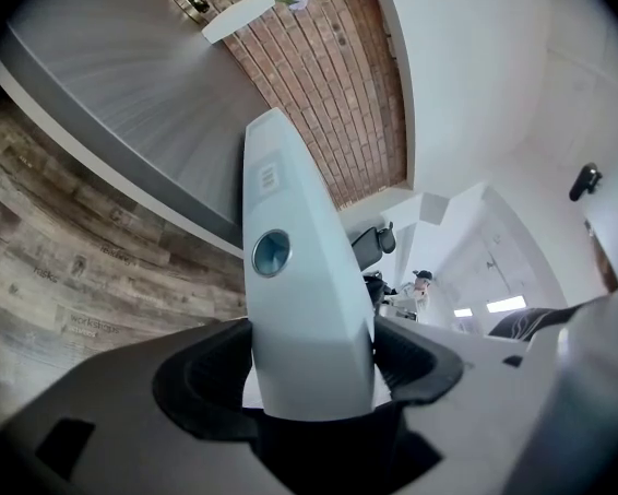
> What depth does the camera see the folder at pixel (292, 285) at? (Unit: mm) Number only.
101
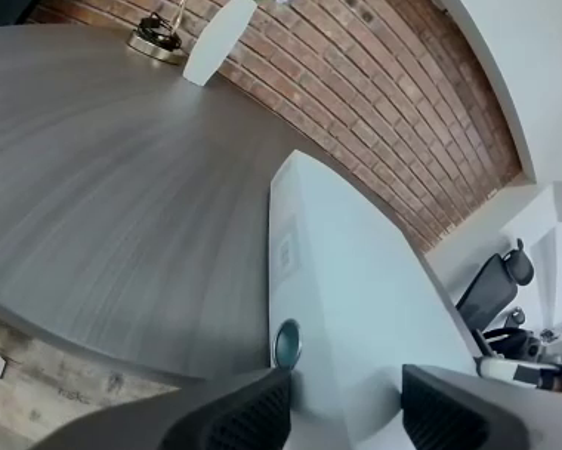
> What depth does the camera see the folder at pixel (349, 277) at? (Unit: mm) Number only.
121
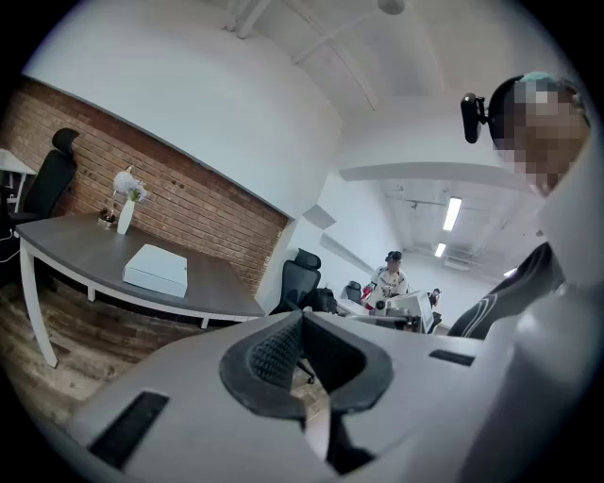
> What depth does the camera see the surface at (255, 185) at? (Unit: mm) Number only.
1173
